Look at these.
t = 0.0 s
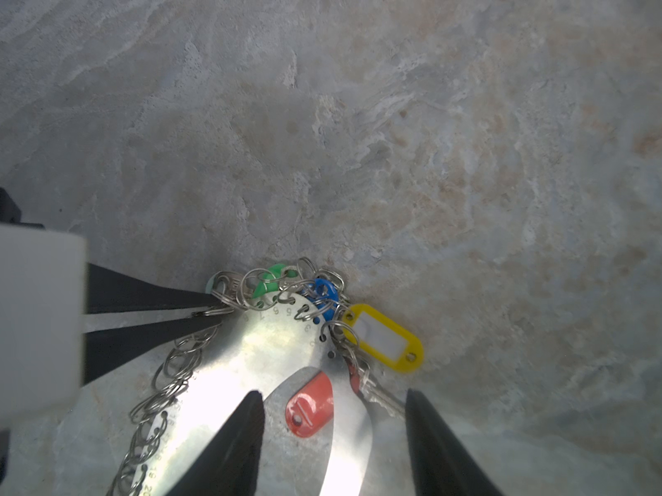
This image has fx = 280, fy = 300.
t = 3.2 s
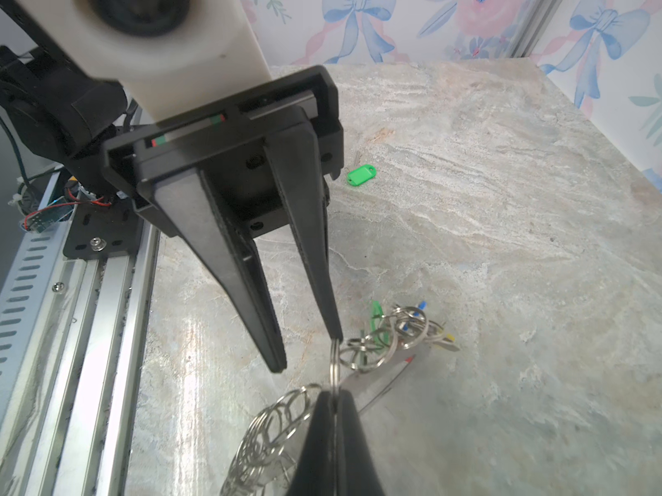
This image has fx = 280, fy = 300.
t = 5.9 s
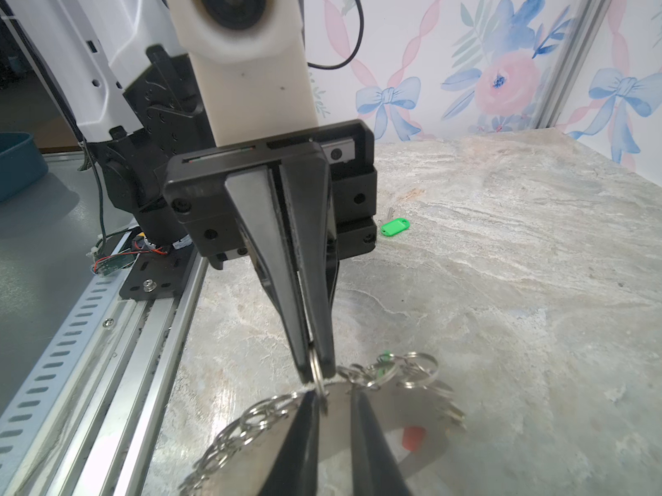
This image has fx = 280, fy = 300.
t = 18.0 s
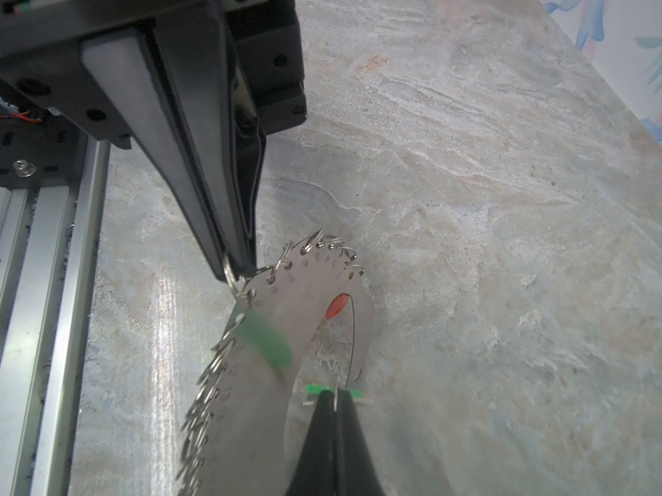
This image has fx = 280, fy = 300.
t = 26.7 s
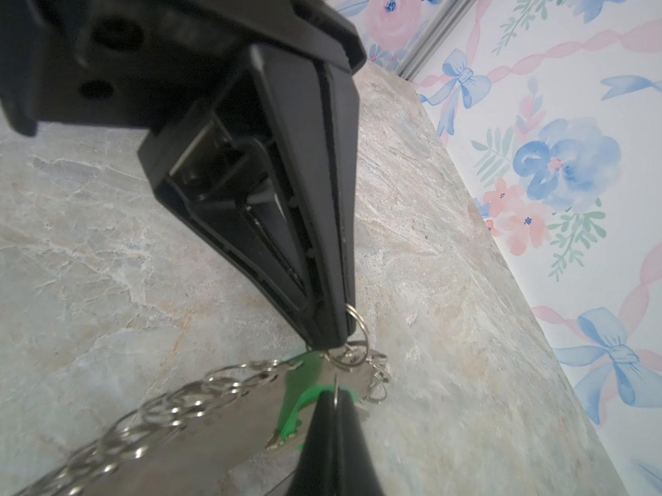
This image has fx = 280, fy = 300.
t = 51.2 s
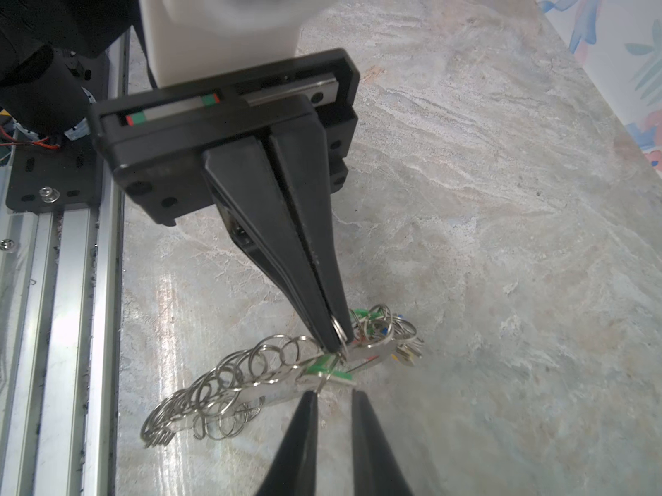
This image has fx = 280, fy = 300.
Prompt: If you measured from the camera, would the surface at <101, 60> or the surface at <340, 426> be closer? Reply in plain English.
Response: In the depth comparison of the surface at <101, 60> and the surface at <340, 426>, the closer one is the surface at <340, 426>.

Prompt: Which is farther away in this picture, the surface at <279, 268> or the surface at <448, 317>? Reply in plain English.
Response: Looking at the surface at <279, 268> and the surface at <448, 317>, the one further back is the surface at <448, 317>.

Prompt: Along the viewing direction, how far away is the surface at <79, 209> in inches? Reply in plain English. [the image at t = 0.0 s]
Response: The image puts the surface at <79, 209> at a depth of 7.8 inches.

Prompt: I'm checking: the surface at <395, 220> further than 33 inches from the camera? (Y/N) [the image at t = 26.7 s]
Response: N

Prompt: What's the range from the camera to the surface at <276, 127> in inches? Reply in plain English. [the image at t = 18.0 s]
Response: The camera is separated from the surface at <276, 127> by 5.8 inches.

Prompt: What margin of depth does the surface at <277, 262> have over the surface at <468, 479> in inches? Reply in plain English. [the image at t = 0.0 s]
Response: The surface at <277, 262> is more remote from the camera than the surface at <468, 479> by 4.5 inches.

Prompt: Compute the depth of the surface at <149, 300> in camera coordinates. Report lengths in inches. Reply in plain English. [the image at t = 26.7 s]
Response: Judging by eye, the surface at <149, 300> is 7.3 inches from the camera.

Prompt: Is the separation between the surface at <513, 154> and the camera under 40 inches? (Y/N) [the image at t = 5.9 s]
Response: Y

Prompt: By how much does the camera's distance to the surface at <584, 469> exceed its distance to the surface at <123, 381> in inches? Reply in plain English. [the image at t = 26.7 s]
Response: The distance from the camera to the surface at <584, 469> exceeds that to the surface at <123, 381> by 8.2 inches.

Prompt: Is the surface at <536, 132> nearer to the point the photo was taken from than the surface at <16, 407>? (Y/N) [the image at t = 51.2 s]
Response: N

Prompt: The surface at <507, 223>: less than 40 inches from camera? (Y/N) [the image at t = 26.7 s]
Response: Y

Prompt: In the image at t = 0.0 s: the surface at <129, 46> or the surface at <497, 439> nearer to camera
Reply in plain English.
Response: Of the surface at <129, 46> and the surface at <497, 439>, the shallower in depth is the surface at <497, 439>.

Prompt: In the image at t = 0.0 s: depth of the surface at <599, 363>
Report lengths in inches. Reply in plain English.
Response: The distance from the camera to the surface at <599, 363> is 5.6 inches.

